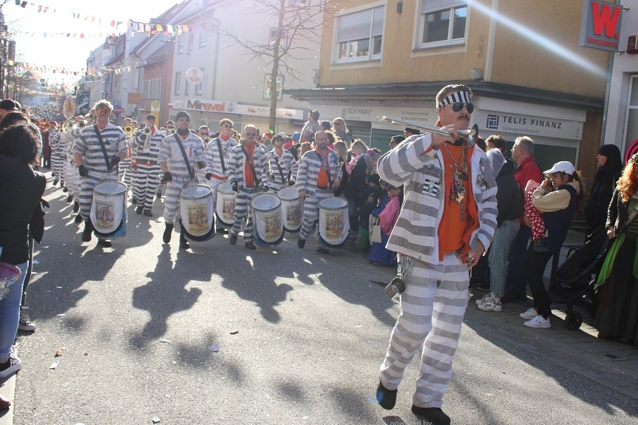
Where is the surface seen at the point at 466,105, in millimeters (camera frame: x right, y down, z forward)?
(967, -701, 4121)

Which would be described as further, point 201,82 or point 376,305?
point 201,82

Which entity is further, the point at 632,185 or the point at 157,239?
the point at 157,239

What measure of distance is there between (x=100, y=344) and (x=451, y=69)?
505 inches

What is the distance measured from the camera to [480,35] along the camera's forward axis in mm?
15052

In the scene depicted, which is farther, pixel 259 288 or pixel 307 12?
pixel 307 12

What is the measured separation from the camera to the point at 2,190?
14.5 ft

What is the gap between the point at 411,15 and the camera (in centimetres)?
1751

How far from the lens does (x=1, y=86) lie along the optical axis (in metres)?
35.9

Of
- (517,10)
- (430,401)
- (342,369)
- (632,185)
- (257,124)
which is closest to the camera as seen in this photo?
(430,401)

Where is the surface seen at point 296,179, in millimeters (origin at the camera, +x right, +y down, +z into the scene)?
(-368, -544, 10620)

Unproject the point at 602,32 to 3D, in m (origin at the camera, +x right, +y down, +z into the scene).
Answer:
(5.32, -3.39, 11.72)

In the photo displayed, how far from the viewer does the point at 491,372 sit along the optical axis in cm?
532

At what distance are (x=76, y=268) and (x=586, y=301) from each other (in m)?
6.28

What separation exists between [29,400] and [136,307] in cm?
226

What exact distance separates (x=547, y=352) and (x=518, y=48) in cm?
1083

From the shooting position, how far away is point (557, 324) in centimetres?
723

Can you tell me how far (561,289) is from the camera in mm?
7032

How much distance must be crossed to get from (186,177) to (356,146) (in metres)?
3.14

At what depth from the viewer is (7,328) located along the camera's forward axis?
4527mm

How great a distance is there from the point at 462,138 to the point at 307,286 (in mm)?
4206

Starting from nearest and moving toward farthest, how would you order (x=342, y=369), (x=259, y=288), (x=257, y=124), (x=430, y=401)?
(x=430, y=401) → (x=342, y=369) → (x=259, y=288) → (x=257, y=124)

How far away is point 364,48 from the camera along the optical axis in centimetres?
1979
